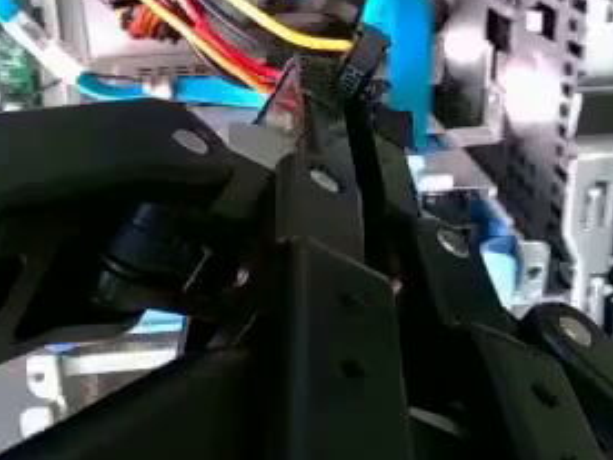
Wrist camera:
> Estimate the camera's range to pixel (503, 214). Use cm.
Somewhere near 22.7 cm.
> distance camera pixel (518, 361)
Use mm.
103 mm or so.
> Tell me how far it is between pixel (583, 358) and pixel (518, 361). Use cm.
I get 2.1 cm.
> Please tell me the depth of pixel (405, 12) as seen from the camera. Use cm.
21.0 cm, roughly.
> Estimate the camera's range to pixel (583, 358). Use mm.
Looks like 120 mm.
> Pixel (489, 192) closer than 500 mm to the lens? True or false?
true
